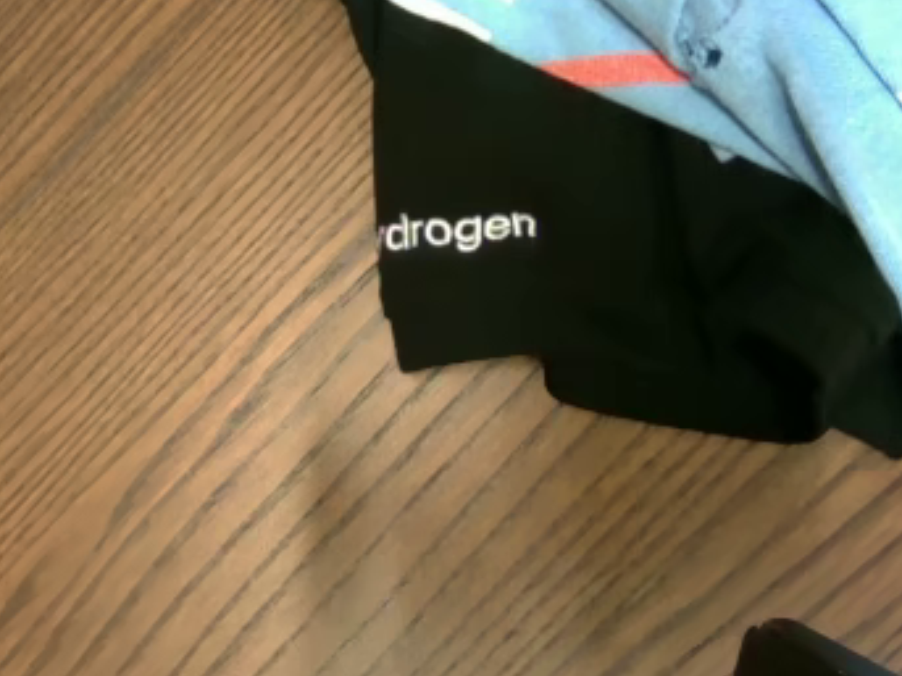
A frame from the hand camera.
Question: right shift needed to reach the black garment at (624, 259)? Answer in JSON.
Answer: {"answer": true}

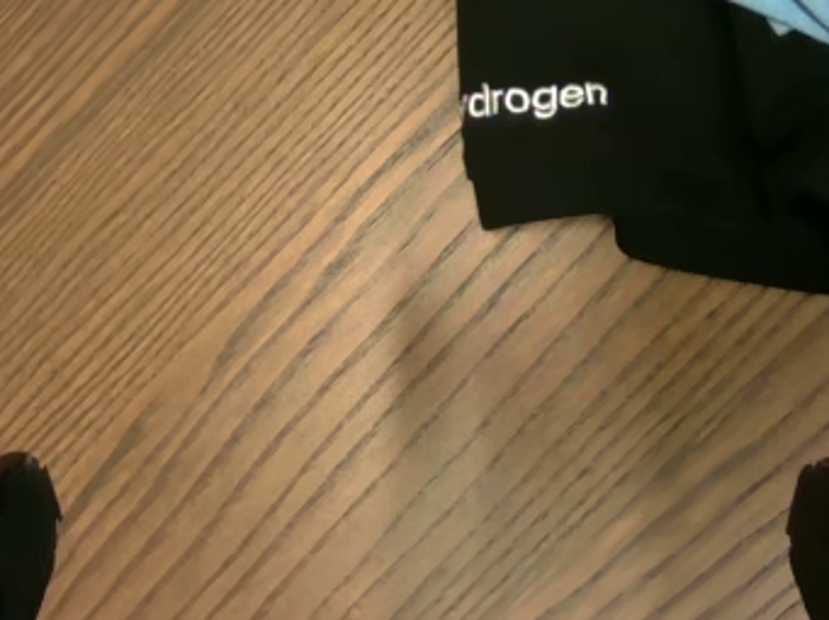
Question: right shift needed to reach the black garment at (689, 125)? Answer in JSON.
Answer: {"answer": true}

